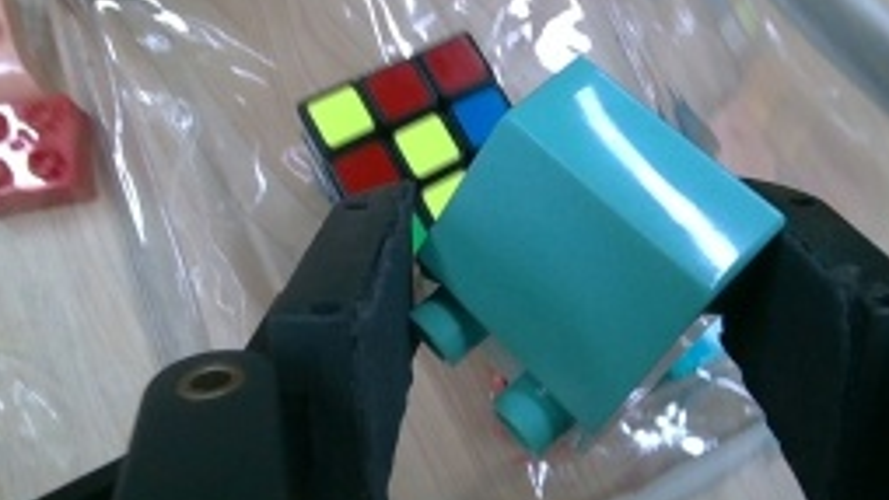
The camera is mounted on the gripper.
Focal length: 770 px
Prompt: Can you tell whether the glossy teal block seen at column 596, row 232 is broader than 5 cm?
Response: nope

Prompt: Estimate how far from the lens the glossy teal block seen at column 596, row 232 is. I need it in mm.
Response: 83

